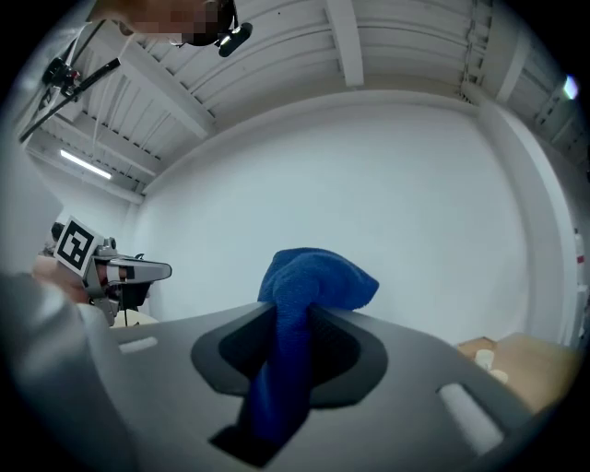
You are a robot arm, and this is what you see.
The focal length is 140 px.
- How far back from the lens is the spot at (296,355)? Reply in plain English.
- I'd say 8.9 cm.
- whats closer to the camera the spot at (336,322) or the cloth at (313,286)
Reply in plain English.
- The spot at (336,322) is closer to the camera.
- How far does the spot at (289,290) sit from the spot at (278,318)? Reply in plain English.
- Approximately 2.3 cm.
